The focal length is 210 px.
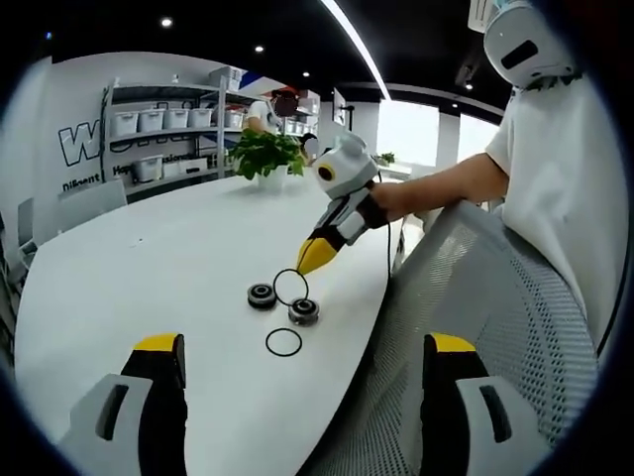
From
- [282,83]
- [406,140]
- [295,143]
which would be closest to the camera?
[295,143]

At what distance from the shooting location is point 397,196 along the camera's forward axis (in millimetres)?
290

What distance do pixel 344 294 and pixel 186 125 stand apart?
98.72 inches

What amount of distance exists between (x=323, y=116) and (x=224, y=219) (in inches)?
235.22

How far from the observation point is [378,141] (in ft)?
16.915

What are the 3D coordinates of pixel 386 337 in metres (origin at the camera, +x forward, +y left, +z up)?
(0.249, -0.099, -0.127)

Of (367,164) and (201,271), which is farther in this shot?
(201,271)

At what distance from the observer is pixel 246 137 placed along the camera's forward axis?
2.800 feet

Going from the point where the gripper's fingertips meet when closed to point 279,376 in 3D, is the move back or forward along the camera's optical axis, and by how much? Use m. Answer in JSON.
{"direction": "forward", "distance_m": 0.073}

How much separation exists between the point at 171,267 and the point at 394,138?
5.990 meters

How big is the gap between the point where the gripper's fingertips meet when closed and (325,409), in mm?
110

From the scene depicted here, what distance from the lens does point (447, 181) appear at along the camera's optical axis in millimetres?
278

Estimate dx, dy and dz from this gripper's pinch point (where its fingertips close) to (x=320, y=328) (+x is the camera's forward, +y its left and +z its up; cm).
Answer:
(14.1, -0.6, -5.3)

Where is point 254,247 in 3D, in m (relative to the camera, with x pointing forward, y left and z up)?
(0.448, 0.130, -0.011)

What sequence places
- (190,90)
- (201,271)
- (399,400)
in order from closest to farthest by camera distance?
1. (399,400)
2. (201,271)
3. (190,90)

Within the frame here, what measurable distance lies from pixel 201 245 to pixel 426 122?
20.116ft

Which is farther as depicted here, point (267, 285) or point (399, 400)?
point (267, 285)

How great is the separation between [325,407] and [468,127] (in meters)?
6.549

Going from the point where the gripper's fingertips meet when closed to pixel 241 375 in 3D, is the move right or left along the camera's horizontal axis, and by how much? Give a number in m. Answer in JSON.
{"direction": "left", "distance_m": 0.081}

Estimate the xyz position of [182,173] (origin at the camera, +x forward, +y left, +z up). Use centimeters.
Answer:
(210.4, 159.0, 84.6)

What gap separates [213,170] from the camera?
232.5 cm

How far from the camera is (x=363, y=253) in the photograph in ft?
1.482

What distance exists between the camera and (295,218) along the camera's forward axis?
626mm

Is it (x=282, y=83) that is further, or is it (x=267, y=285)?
(x=282, y=83)

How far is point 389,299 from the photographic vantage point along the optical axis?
13.01 inches

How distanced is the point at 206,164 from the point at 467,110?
20.442 ft

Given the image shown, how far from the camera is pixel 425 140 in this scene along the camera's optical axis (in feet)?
15.138
